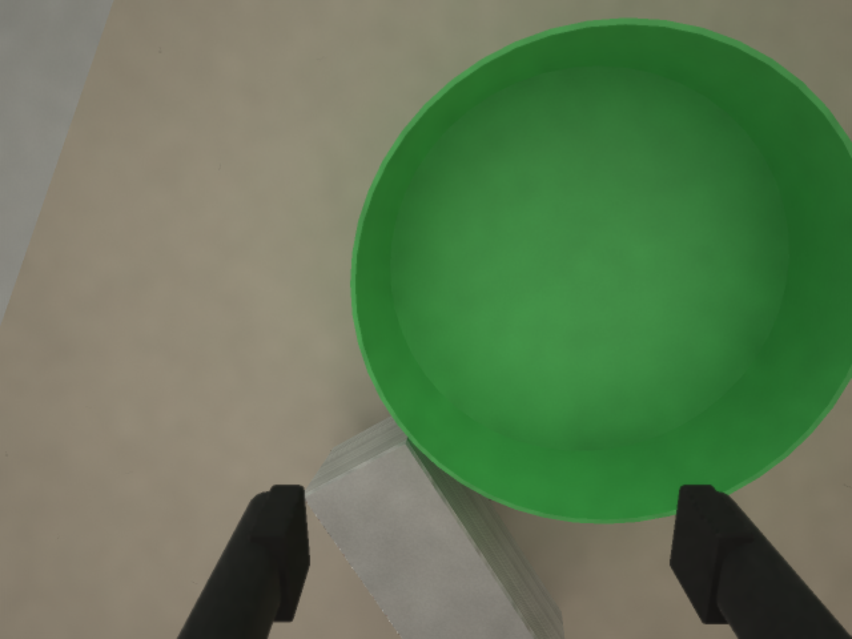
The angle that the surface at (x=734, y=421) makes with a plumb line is 3 deg.
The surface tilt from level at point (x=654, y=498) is 89 deg.
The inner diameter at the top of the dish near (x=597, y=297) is 122 millimetres.
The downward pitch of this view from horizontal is 74 deg.
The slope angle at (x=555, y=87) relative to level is 0 deg.
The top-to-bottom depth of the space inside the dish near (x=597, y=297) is 37 millimetres.
